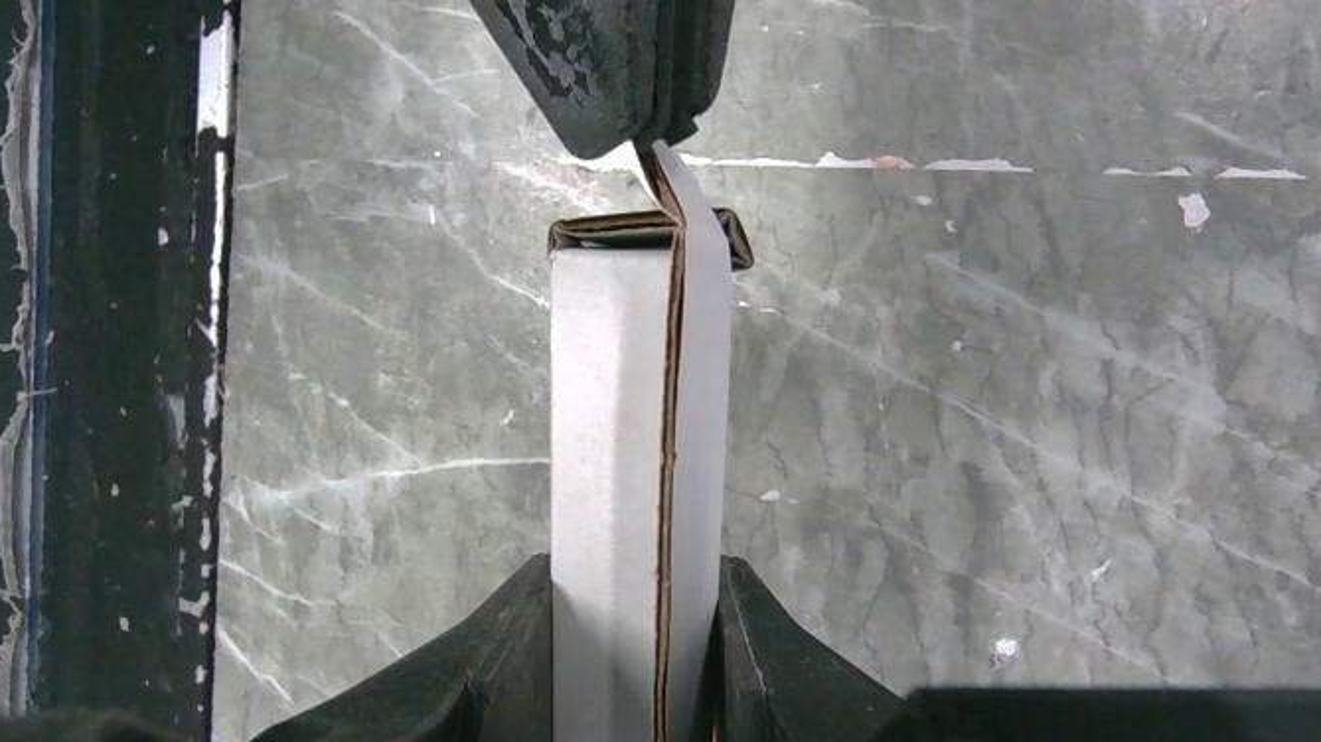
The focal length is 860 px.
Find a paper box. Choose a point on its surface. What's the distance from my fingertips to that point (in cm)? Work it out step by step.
Where the fingertips would meet: at (639, 577), depth ≈ 14.9 cm
Paper box: at (642, 265), depth ≈ 11.2 cm
Forward = object depth - fingertip depth = 11.2 - 14.9 = -3.7 cm
Right of the fingertips ≈ 0.2 cm
Down from the fingertips ≈ -4.5 cm
Straight-line distance = sqrt(forward^2 + right^2 + down^2) = sqrt((-3.7)^2 + 0.2^2 + (-4.5)^2) = 5.8 cm
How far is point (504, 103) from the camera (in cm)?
22.9
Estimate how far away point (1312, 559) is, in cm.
19.6
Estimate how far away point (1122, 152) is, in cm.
19.9
